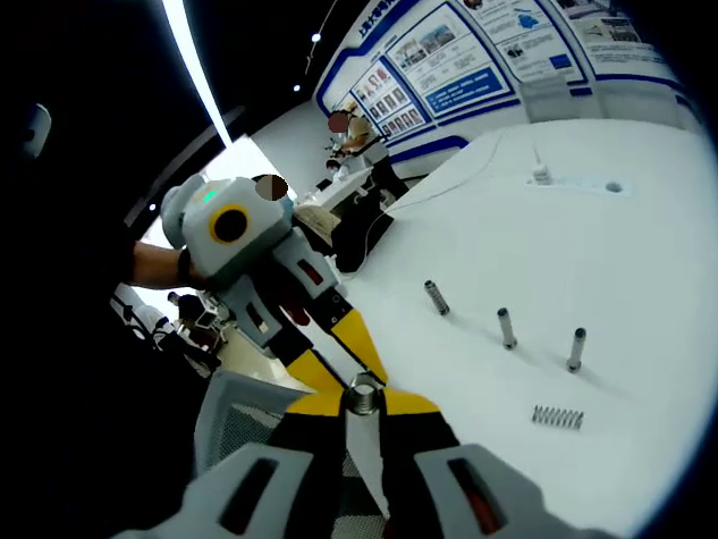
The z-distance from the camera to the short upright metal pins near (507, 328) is 20cm.
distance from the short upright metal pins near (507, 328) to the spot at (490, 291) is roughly 10cm
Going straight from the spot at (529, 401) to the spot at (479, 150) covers 91cm.
